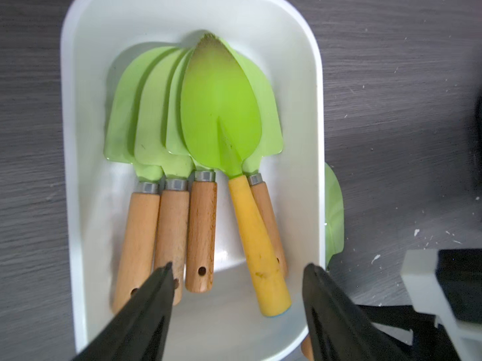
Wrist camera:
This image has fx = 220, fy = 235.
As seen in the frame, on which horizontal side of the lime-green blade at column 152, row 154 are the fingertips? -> Right.
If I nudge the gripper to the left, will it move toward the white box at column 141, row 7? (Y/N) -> Y.
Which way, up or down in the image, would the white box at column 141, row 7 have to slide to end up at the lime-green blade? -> Down.
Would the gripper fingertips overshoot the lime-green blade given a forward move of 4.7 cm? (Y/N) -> N.
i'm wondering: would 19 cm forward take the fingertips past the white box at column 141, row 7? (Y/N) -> Y.
